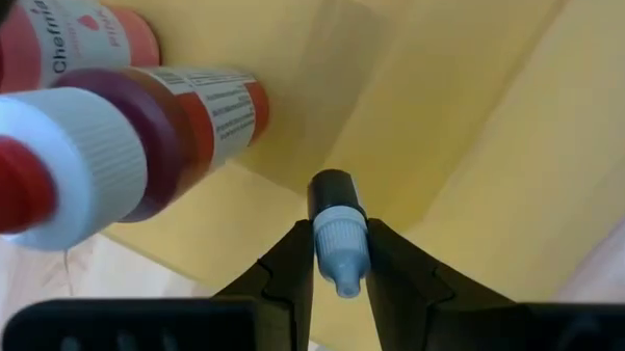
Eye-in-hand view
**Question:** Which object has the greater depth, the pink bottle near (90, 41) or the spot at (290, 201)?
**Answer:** spot at (290, 201)

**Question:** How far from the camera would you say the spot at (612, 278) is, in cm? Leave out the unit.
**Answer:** 14.5

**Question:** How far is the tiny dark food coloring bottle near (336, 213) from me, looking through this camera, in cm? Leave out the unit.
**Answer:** 10.0

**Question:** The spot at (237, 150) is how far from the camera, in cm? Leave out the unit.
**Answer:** 11.6

